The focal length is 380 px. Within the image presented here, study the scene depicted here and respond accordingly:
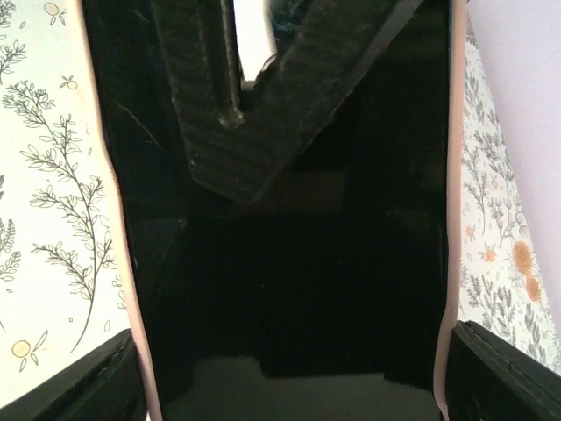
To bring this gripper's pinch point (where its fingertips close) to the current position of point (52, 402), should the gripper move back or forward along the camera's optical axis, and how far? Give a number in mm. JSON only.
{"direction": "back", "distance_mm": 34}

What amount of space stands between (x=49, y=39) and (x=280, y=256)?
0.245 metres

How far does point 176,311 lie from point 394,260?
0.160ft

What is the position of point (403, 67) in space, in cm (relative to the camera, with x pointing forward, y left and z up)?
(7.7, -2.5, 2.9)

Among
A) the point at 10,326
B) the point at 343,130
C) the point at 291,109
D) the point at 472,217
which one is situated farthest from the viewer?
the point at 472,217

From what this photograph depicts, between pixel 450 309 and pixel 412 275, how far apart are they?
0.038 ft

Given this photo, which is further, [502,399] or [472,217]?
[472,217]

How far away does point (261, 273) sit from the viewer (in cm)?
8.2

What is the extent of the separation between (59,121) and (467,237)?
38.9 centimetres

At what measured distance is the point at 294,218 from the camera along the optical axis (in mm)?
80

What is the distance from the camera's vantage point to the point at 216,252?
0.081 metres

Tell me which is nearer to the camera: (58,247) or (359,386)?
(359,386)

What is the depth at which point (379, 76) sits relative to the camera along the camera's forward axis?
78 mm

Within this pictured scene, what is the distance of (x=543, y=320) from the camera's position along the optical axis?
1.447 ft

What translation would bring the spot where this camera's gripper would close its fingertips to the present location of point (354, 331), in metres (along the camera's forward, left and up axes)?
(-0.012, -0.012, 0.008)

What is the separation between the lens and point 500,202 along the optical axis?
44.5cm

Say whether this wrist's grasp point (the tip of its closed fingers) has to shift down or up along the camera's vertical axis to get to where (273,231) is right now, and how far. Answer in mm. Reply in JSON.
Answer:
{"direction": "up", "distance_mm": 30}

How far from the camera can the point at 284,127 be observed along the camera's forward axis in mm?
61

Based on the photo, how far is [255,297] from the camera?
0.270 feet

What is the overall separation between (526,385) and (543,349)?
18.77 inches

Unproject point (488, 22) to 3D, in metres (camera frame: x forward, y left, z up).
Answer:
(0.492, -0.278, 0.251)

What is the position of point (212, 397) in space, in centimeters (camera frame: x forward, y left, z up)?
(8.6, 1.5, -4.3)

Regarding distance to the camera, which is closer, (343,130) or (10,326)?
(343,130)

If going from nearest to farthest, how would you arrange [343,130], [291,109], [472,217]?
1. [291,109]
2. [343,130]
3. [472,217]

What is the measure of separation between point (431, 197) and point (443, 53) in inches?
1.15

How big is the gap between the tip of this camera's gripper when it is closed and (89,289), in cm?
17.3

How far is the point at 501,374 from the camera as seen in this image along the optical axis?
67mm
